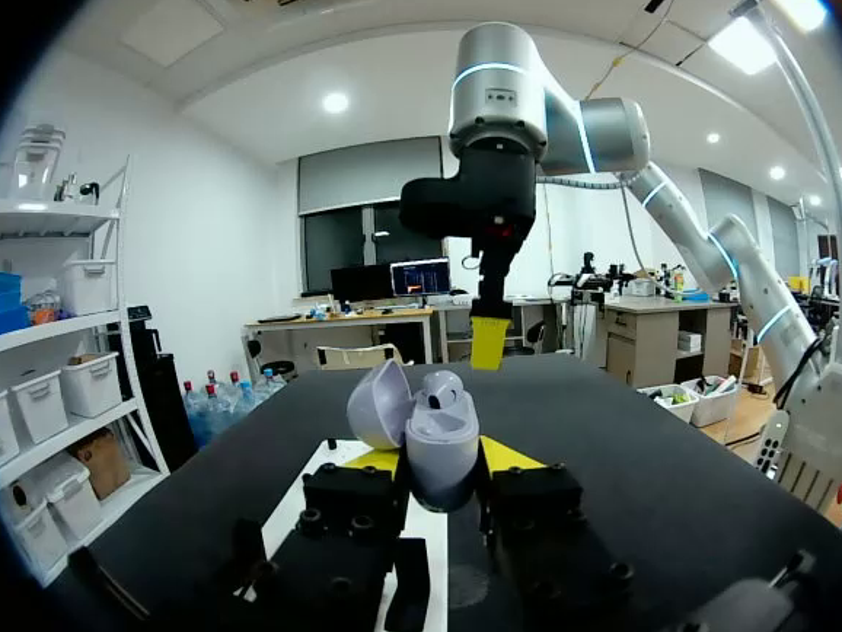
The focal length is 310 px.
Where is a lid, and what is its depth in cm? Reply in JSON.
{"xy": [378, 402], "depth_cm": 9.8}
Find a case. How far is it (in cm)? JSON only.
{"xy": [442, 441], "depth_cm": 9.3}
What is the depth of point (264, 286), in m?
2.685
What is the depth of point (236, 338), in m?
2.216
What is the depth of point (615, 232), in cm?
266.2
